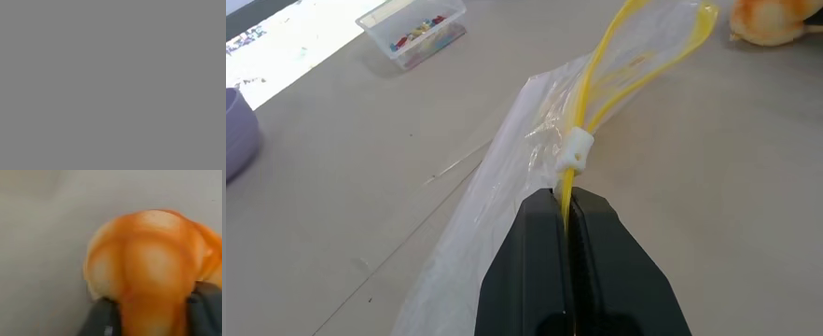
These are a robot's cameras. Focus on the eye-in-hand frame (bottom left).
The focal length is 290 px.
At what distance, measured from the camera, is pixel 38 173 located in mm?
159

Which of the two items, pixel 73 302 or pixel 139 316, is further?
pixel 73 302

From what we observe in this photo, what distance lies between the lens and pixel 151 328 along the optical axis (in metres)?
0.07

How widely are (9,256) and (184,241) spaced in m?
0.07

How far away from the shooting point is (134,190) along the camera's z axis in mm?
160

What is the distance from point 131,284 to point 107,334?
0.02m

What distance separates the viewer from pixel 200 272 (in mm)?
95

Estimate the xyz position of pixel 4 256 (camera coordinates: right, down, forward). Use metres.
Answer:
(-0.042, 0.001, 0.117)

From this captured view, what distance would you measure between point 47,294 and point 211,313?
0.204 feet

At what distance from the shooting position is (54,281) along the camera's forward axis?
0.369 ft

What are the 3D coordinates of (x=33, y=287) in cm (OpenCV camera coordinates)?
(-2.9, 1.3, 10.9)

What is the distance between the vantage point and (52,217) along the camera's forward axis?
138mm

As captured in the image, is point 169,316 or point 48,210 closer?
point 169,316

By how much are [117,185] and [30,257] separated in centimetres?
6.8

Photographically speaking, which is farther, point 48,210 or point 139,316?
point 48,210

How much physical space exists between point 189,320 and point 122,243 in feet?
0.10

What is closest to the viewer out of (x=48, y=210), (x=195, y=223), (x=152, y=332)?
(x=152, y=332)

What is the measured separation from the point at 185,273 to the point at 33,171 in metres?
0.11

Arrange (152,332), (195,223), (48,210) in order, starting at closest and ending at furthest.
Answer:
(152,332) → (195,223) → (48,210)

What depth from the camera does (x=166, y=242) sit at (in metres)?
0.09

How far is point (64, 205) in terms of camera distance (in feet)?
0.48

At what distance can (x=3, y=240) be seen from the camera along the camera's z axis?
123 millimetres

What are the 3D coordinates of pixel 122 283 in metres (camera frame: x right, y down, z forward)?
(0.003, 0.009, 0.080)
